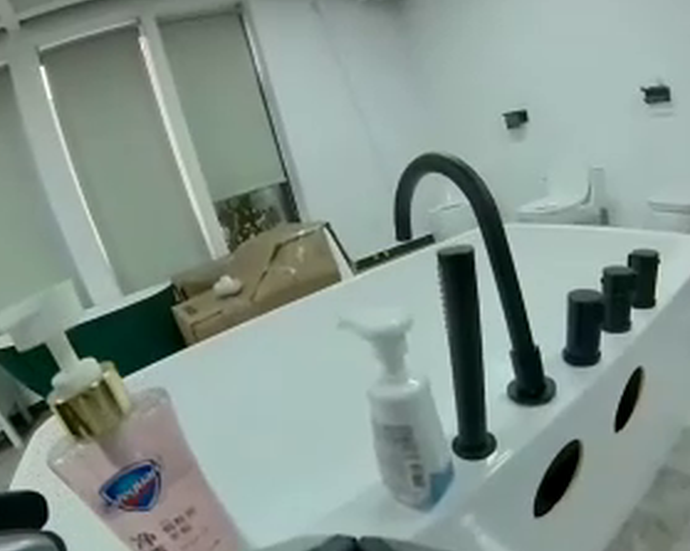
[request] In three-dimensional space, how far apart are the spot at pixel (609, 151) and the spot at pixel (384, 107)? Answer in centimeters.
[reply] 200.3 cm
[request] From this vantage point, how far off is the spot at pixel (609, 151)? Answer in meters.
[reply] 2.367 m
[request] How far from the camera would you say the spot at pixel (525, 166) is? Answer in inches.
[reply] 118.7 in
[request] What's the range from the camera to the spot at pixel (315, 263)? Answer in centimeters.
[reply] 178.3 cm
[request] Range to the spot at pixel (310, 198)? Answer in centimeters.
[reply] 329.5 cm
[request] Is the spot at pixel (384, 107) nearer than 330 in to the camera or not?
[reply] yes
